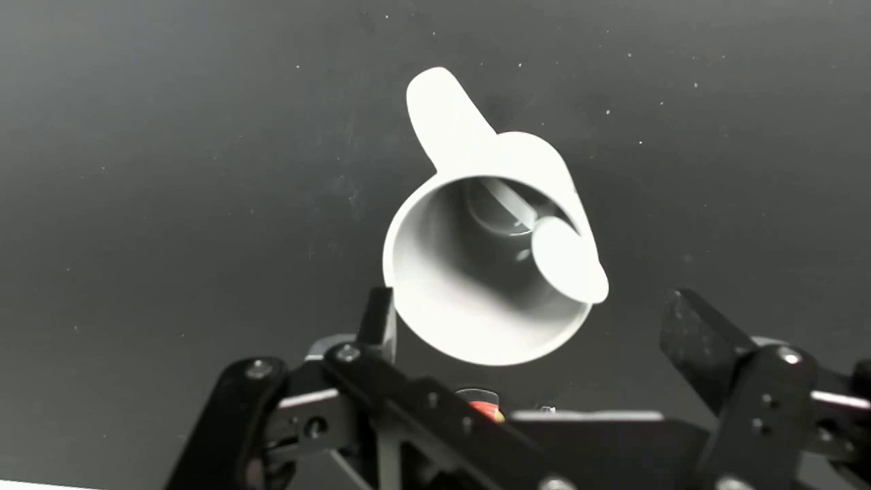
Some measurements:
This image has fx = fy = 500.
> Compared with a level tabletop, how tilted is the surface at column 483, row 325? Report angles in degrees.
88 deg
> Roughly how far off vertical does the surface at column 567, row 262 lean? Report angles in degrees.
34 deg
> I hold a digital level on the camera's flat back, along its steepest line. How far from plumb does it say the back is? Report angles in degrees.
64 deg
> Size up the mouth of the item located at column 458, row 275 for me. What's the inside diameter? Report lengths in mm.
78 millimeters
